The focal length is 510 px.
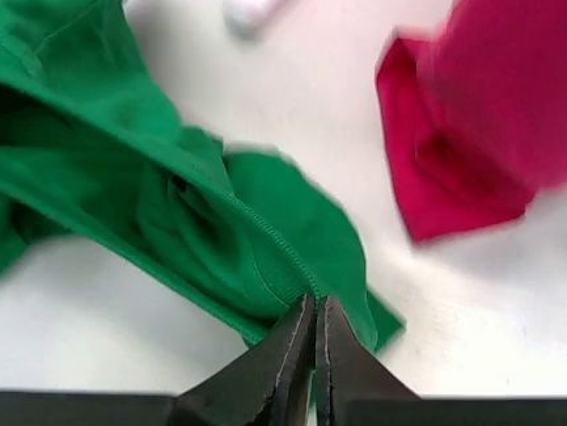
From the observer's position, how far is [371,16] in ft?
1.425

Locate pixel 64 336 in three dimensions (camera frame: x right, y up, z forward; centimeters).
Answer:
(-15.6, -8.9, 37.8)

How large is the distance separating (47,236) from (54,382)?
0.366ft

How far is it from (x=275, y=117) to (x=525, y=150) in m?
0.232

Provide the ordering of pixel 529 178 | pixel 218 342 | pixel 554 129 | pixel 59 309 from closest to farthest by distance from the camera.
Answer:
pixel 554 129
pixel 529 178
pixel 218 342
pixel 59 309

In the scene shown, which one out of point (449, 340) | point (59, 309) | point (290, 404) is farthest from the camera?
point (59, 309)

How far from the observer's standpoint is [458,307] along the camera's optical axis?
0.327m

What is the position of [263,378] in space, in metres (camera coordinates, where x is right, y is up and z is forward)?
(-0.003, -0.028, 0.086)

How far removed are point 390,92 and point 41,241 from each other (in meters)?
0.292

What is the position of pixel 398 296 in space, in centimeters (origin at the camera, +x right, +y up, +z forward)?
(7.8, -5.7, 33.8)

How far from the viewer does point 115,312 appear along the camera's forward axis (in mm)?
377

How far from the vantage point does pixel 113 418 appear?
0.034 m

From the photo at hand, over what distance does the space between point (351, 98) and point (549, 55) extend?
0.777ft

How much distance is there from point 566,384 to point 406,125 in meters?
0.208

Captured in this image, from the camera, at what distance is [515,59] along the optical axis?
0.608ft

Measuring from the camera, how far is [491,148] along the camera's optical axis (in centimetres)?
22.7

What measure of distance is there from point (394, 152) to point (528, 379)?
0.589ft

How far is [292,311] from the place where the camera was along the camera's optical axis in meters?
0.129

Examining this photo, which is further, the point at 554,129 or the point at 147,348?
the point at 147,348

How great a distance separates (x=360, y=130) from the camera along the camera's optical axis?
15.52 inches

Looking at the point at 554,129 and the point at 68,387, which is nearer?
the point at 554,129

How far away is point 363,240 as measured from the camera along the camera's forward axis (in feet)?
1.181

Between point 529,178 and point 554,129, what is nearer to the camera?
point 554,129
